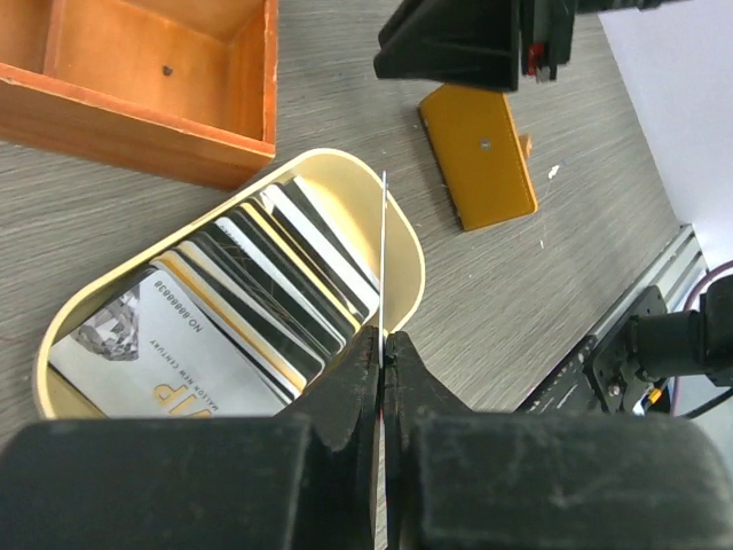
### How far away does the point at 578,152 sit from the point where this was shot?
529 millimetres

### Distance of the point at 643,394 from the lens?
481 millimetres

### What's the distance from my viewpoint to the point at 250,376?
208 millimetres

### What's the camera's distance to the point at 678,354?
445 millimetres

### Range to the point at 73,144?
214 millimetres

